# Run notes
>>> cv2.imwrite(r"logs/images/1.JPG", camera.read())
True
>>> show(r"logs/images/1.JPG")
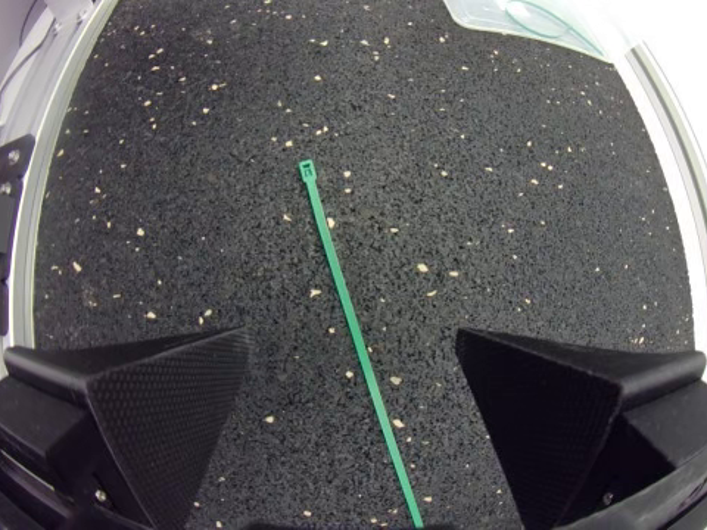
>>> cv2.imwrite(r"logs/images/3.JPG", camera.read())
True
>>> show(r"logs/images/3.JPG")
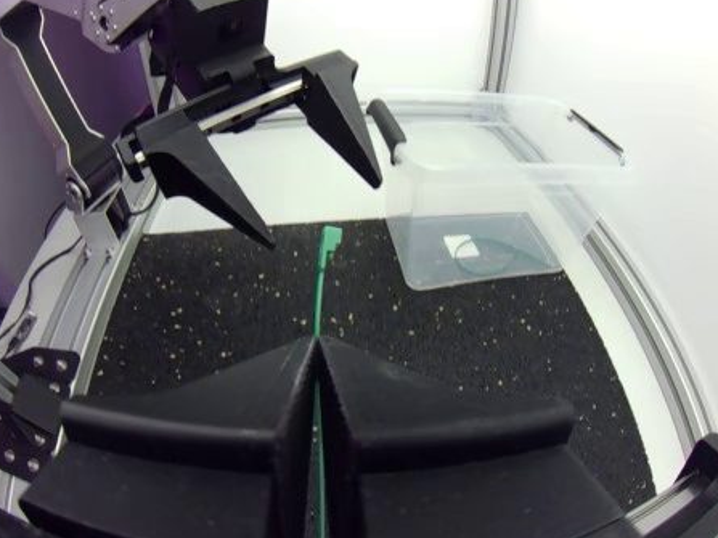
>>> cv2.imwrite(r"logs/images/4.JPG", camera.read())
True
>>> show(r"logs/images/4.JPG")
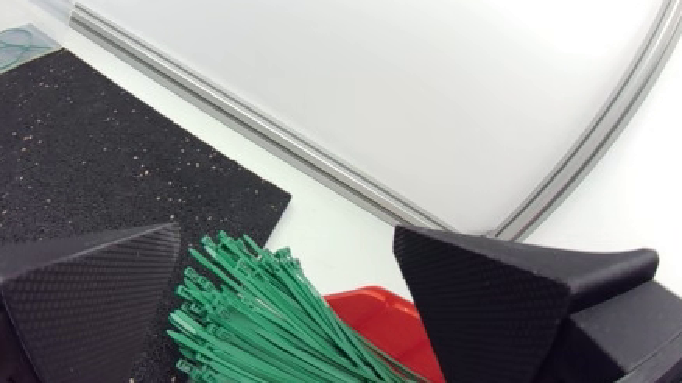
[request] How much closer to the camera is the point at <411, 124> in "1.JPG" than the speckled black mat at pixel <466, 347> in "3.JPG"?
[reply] 15.6 centimetres
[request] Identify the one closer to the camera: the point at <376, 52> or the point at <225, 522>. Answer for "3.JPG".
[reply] the point at <225, 522>
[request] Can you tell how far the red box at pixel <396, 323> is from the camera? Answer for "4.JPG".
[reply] 32.6 centimetres
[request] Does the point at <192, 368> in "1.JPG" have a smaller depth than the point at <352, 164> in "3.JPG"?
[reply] yes
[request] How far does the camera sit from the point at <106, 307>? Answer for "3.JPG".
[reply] 36.4 centimetres
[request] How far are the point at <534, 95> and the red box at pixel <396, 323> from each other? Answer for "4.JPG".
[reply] 39.5 centimetres
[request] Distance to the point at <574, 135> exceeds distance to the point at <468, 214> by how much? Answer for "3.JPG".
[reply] 7.0 centimetres
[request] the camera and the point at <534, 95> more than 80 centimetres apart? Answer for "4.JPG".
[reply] no
